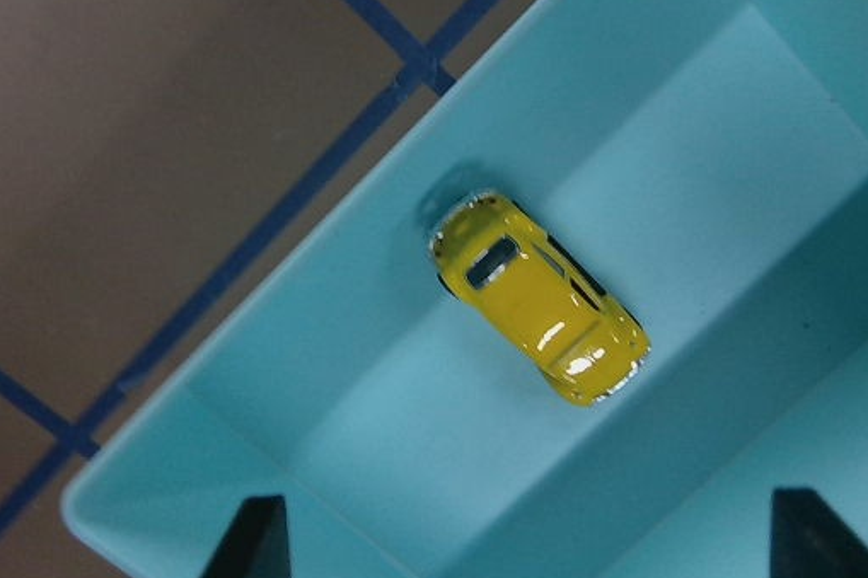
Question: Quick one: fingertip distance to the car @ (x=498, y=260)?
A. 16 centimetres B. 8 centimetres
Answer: A

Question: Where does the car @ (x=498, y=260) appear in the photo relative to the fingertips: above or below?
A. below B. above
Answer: B

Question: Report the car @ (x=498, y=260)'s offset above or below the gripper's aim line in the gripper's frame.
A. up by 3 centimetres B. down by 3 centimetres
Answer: A

